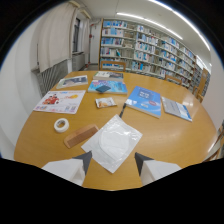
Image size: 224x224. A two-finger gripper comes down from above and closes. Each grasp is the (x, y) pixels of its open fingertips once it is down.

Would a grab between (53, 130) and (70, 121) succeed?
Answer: Yes

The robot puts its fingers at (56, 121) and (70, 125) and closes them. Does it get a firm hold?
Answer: Yes

